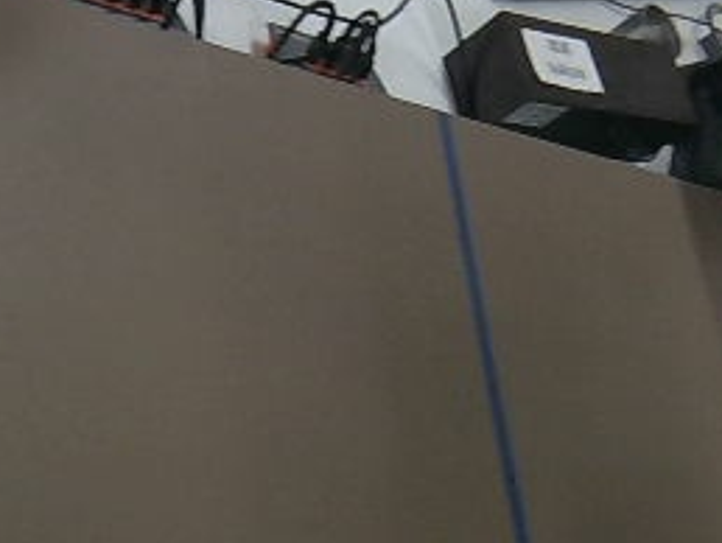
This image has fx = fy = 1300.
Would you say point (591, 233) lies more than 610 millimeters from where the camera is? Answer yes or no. Yes.
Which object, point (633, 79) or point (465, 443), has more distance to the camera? Point (633, 79).
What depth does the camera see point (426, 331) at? Roughly 789 millimeters.
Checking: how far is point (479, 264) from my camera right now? Roughly 842 millimeters.
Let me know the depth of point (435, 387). Roughly 773 millimeters.
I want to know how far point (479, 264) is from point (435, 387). Roughly 105 millimeters.
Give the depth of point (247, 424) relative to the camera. Roughly 680 millimeters.
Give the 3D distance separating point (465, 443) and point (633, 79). Roughly 408 millimeters.
